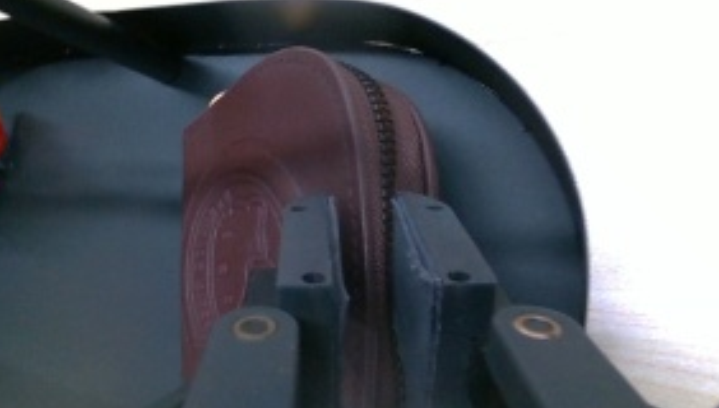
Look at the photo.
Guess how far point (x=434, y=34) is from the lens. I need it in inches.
around 5.7 in
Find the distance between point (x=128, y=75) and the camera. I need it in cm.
around 20.7 cm
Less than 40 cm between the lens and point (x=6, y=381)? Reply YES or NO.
YES
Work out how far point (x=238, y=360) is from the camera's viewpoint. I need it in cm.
around 6.3 cm
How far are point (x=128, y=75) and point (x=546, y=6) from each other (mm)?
around 149 mm
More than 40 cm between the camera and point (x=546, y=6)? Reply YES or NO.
NO
